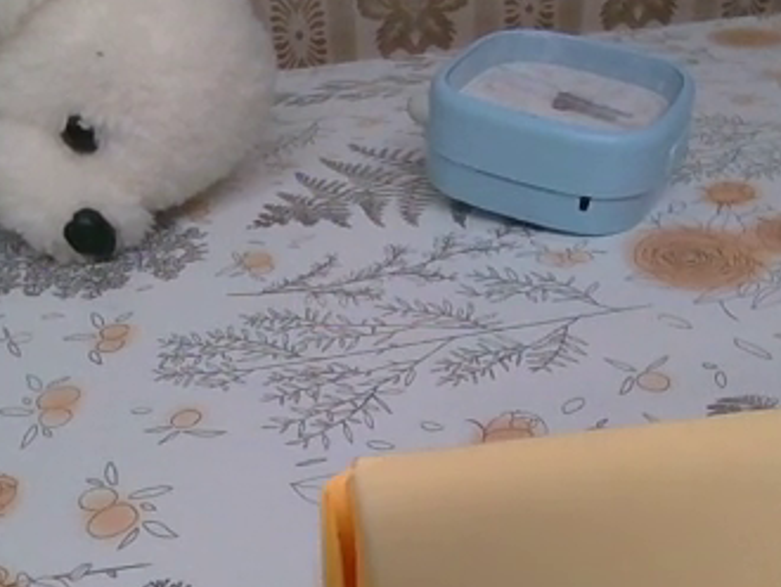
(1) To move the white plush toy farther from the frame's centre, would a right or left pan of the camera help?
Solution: right
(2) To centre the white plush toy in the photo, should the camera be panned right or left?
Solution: left
